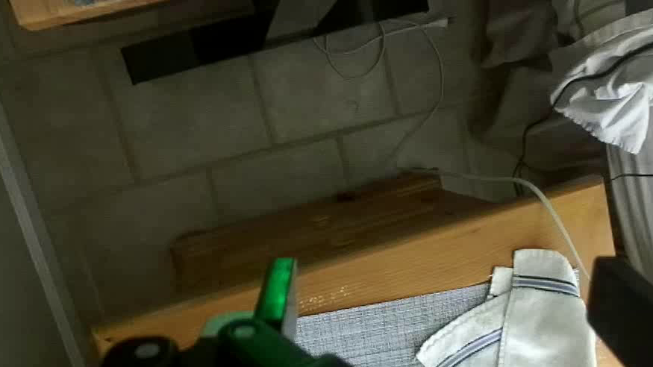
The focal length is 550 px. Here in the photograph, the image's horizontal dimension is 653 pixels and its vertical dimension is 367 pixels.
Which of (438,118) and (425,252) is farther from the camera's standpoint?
(438,118)

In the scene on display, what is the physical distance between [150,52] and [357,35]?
471 millimetres

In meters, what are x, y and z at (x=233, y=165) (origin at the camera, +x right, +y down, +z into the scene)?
(-0.216, -0.042, 1.289)

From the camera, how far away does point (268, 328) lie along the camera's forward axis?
0.389 feet

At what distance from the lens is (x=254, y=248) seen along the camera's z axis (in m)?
1.001

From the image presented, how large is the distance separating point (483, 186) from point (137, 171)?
0.835m

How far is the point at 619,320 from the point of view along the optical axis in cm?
13.8

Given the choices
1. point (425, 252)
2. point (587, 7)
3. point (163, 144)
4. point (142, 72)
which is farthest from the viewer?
point (163, 144)

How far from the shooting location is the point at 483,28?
1.344 metres

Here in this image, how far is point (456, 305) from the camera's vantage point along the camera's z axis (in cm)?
68.4

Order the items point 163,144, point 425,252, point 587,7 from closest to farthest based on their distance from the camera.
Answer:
point 425,252 < point 587,7 < point 163,144

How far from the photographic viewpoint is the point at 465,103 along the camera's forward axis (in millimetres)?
1367

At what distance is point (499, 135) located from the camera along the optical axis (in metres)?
1.270

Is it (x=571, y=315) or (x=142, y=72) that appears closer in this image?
(x=571, y=315)

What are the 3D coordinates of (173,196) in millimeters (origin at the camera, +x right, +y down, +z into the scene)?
(-352, 31, 1270)

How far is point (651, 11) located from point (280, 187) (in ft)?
2.699

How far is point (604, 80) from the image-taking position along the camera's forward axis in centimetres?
86.1

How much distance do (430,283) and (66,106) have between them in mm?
925

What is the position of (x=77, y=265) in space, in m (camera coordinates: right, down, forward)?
(-0.559, 0.185, 1.237)

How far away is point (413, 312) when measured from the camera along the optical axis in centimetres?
67.7

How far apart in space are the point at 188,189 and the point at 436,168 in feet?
1.972

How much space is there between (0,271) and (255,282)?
594mm
